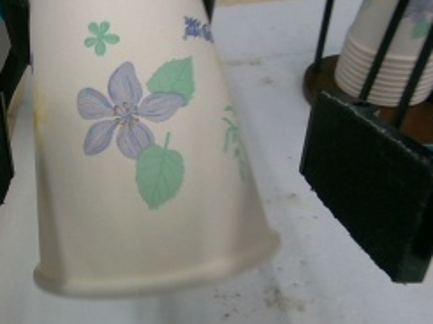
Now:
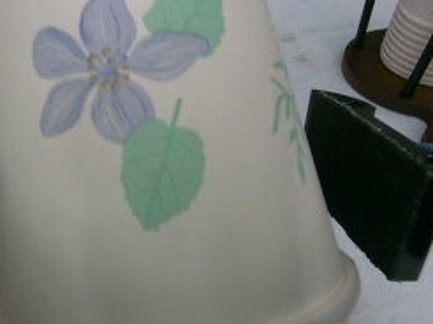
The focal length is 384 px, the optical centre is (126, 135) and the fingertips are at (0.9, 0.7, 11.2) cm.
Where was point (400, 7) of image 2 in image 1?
[349, 36]
